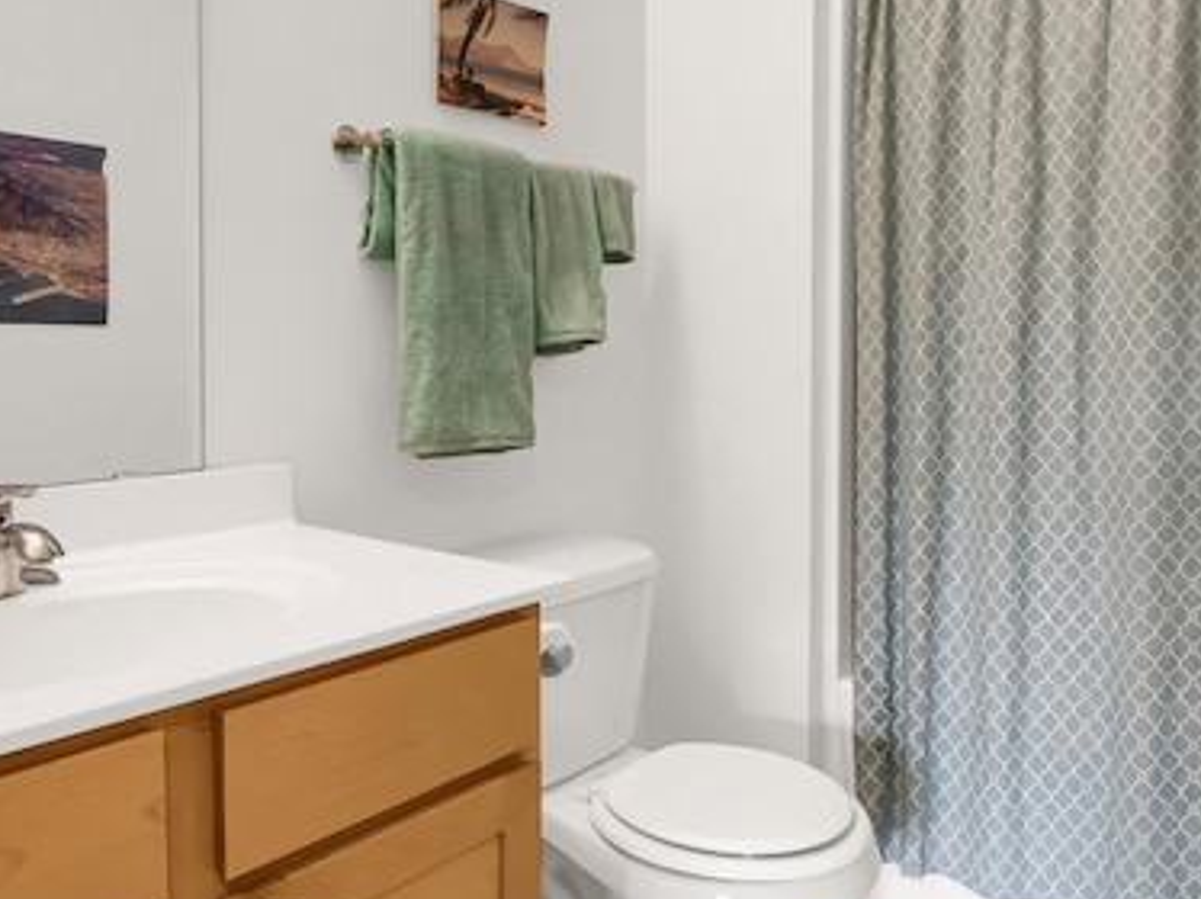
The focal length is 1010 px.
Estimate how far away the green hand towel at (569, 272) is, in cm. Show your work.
Endpoints: (567, 167), (572, 352)
Real size ~ 30.8 cm
Size in the image = sqrt((572 - 567)**2 + (352 - 167)**2) = 185 px
Depth = focal length * real size / size in the image = 1010 * 30.8 / 185 = 168.2 cm
